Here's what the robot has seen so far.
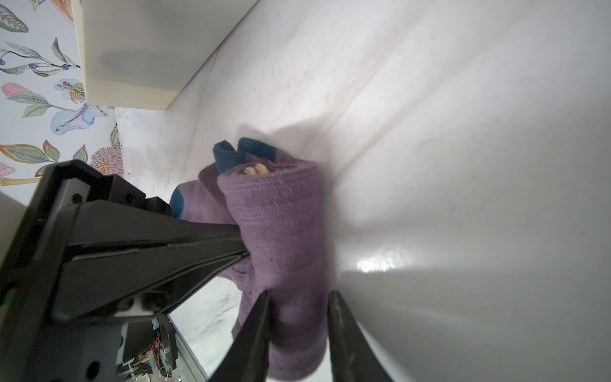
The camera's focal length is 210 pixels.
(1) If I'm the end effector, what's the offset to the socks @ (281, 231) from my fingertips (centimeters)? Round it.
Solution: left 1 cm; up 3 cm; forward 1 cm
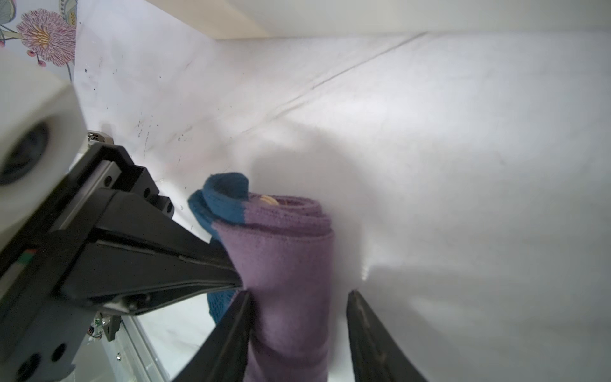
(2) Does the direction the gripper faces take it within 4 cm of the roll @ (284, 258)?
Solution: yep
